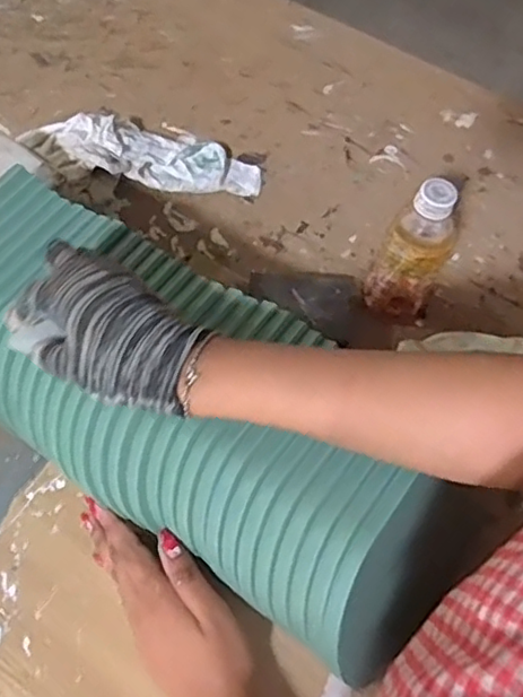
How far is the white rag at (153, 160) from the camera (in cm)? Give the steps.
Edge pixels: (31, 130), (260, 193)
Real span ≈ 26.0 cm
Span in pixels = √((260 − 31)² + (193 − 130)²) = 238 px
Focal length ≈ 650 px
Distance = focal length × real span / span in pixels = 650 × 26.0 / 238 = 71.0 cm
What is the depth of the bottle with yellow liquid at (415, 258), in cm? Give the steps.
Edge pixels: (448, 180), (384, 315)
Real span ≈ 13.4 cm
Span in pixels = √((448 − 384)² + (315 − 180)²) = 149 px
Distance = focal length × real span / span in pixels = 650 × 13.4 / 149 = 58.5 cm
